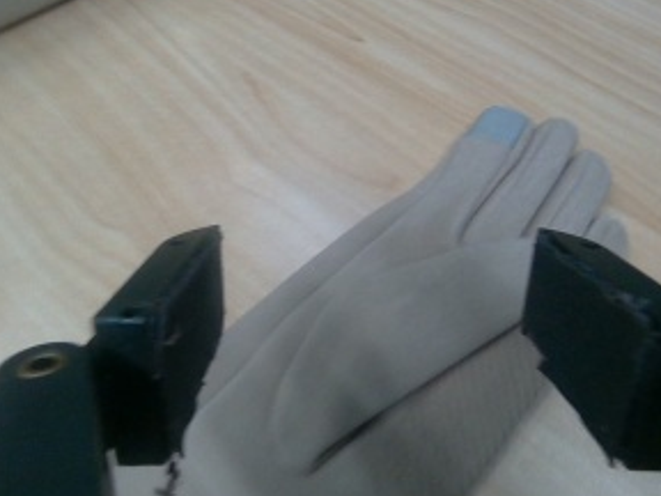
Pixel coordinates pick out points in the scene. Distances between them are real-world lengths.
Find the distance between the spot at pixel [49, 478] and the spot at pixel [551, 198].
Answer:
Somewhere around 0.186 m.
please estimate depth for the spot at pixel [389, 453]
Answer:
That's 0.147 m.
Does the spot at pixel [618, 412] appear deeper in the image than the spot at pixel [639, 187]?
Answer:
No.
Quick one: depth of the spot at pixel [588, 196]?
Answer:
Around 0.193 m.
Where along the depth axis is the spot at pixel [49, 478], counting from the camera?
Answer:
It's 0.049 m away.
Looking at this photo, what's the depth of the spot at pixel [551, 198]?
Answer:
About 0.191 m from the camera.
Is the spot at pixel [494, 210] less than 0.3 m from the camera?
Answer:
Yes.
